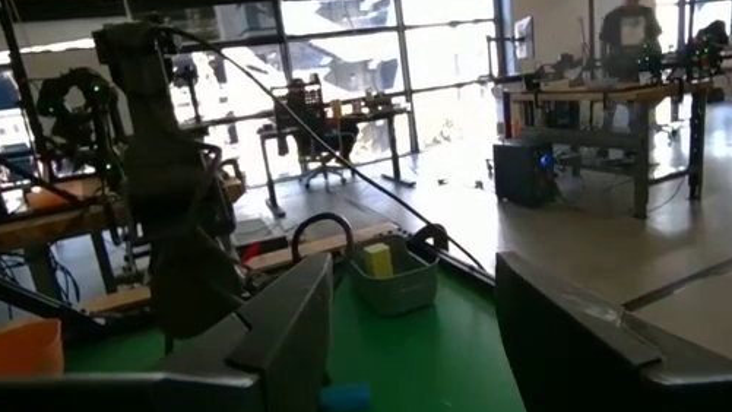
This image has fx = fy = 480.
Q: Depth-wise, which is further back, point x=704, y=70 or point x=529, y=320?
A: Point x=704, y=70 is further away.
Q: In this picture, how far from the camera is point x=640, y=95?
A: Maybe 1338mm.
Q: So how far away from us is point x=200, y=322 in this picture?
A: It's about 336mm away.
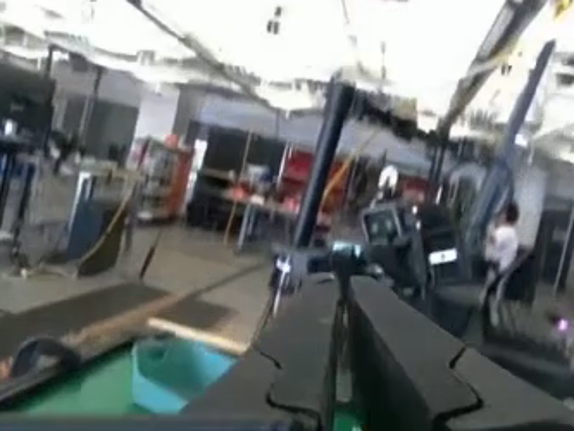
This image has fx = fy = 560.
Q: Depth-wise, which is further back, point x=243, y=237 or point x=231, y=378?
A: Point x=243, y=237 is further away.
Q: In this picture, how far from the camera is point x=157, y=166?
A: Maybe 5606mm.
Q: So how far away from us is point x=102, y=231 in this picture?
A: It's about 5192mm away.
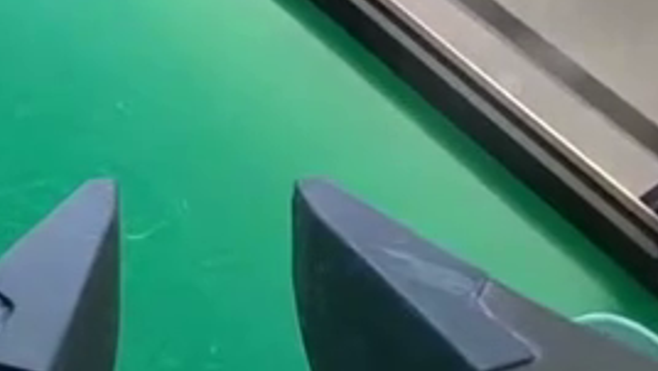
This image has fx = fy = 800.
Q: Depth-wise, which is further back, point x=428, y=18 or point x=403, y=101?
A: Point x=428, y=18 is further away.
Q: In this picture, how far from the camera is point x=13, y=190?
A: Maybe 310mm.
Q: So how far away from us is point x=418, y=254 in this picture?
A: It's about 86mm away.
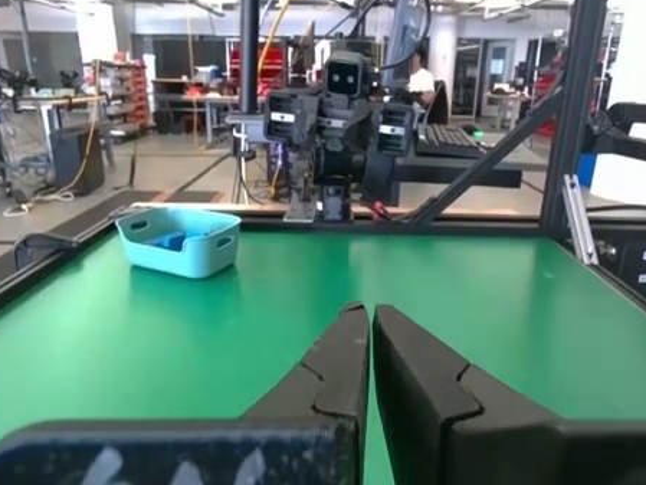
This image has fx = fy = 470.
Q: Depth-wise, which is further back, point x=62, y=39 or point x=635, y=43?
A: Point x=62, y=39 is further away.
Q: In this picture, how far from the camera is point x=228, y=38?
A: Maybe 5061mm.
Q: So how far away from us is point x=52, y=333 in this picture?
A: It's about 454mm away.
